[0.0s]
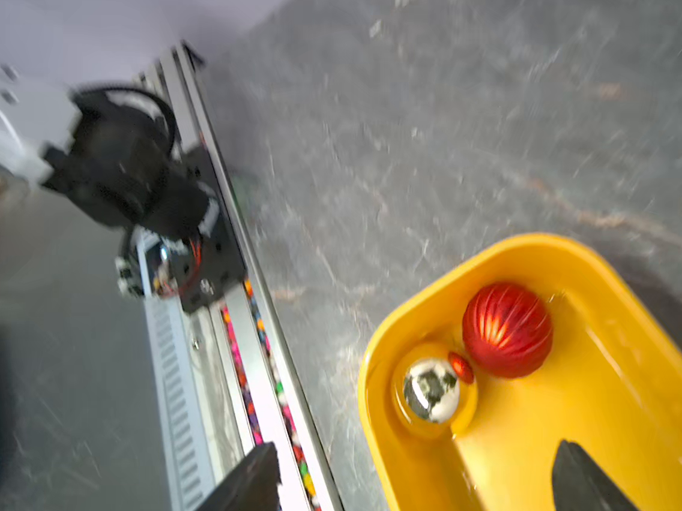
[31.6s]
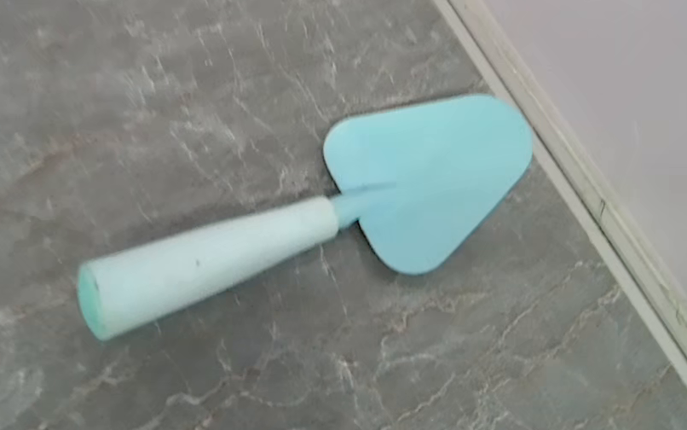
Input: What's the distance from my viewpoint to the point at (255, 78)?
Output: About 28.5 centimeters
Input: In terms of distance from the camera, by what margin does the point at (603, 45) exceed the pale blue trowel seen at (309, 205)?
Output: About 7.0 centimeters
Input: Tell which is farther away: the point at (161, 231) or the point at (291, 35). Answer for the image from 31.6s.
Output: The point at (291, 35)
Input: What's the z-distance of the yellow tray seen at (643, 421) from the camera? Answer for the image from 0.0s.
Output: About 22.0 centimeters
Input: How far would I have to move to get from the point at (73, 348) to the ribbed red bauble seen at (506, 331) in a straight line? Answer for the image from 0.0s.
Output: About 46.1 centimeters
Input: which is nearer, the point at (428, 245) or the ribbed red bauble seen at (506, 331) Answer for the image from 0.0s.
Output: The ribbed red bauble seen at (506, 331)
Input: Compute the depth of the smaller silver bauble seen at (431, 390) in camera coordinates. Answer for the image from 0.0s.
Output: About 24.6 centimeters
